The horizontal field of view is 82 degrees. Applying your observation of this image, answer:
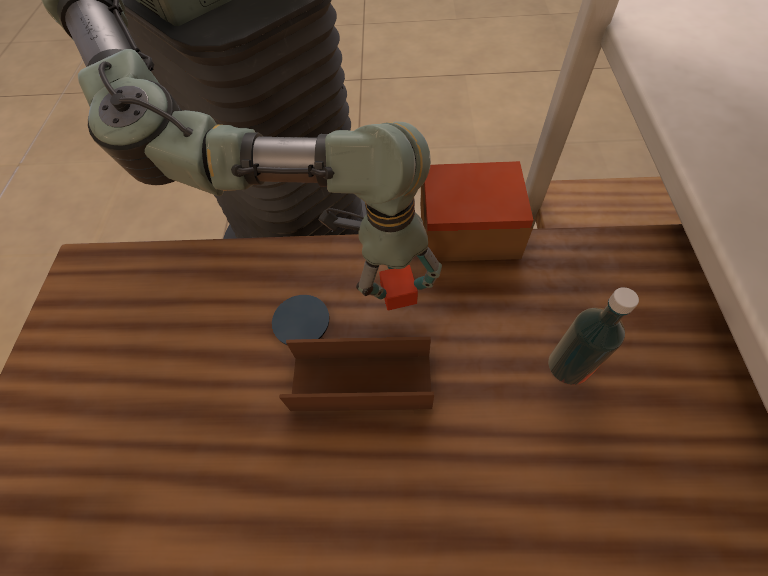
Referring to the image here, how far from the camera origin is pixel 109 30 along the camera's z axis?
1.738 feet

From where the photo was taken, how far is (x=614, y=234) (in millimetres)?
828

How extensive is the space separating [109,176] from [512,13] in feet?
7.85

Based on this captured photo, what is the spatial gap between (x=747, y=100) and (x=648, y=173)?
1197mm

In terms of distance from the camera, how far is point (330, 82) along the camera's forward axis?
0.90 metres

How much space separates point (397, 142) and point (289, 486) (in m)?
0.49

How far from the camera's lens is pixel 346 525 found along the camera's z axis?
59.9 cm

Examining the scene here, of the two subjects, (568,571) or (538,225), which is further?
(538,225)

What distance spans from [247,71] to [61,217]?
1.68 m

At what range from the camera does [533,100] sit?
2.18 m

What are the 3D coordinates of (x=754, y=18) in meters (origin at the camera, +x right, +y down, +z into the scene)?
(0.792, -0.576, 0.937)

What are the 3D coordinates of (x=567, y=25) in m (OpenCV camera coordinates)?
(1.050, -1.502, 2.510)

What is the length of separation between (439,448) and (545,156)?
0.96 meters

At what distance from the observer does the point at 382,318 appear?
0.76 meters

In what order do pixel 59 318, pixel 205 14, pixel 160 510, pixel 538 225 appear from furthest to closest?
pixel 538 225 > pixel 59 318 > pixel 205 14 > pixel 160 510

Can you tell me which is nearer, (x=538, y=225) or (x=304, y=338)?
(x=304, y=338)

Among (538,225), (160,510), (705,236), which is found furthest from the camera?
(538,225)

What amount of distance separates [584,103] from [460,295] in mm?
1858

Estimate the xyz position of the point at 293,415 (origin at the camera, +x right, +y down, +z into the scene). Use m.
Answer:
(-0.140, 0.198, 0.680)

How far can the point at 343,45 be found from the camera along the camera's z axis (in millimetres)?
2519

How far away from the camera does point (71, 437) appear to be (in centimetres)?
68.0

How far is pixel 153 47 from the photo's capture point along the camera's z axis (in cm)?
81.0
